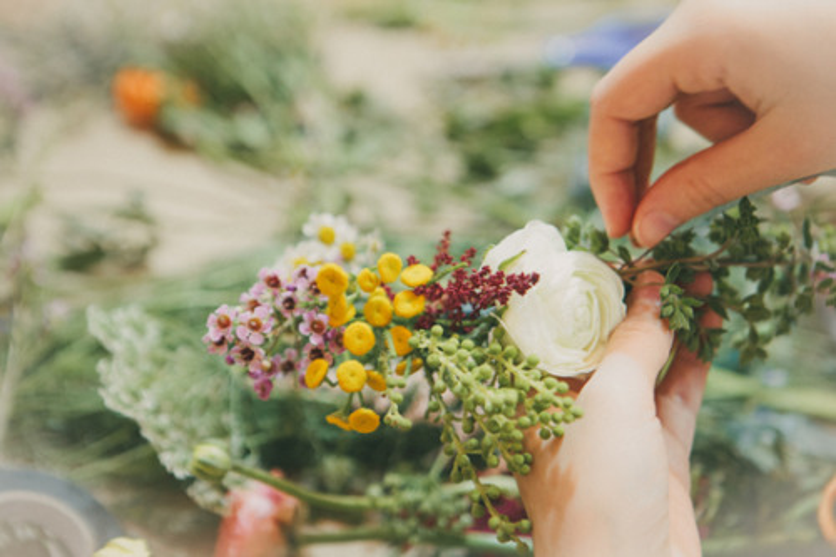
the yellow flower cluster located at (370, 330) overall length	6.9cm
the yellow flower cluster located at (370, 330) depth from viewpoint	33.5cm
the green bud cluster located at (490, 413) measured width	4.8cm
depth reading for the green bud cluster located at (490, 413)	32.2cm
